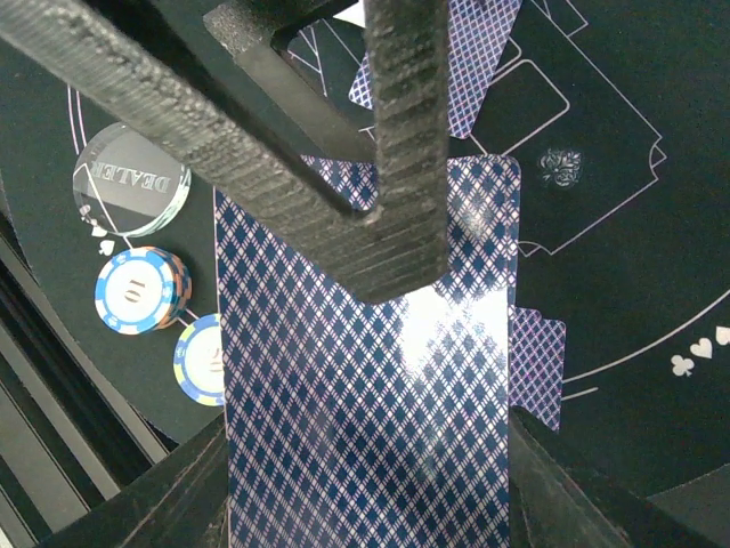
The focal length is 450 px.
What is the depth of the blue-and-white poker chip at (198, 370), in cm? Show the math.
Physical span ≈ 3.6 cm
Edges: (195, 321), (200, 403)
Span in the image = sqrt((200 - 195)^2 + (403 - 321)^2) = 82 px
Depth = focal length * physical span / span in the image = 450 * 3.6 / 82 = 19.8 cm
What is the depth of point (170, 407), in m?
0.211
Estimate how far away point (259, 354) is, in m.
0.082
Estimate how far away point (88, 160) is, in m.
0.230
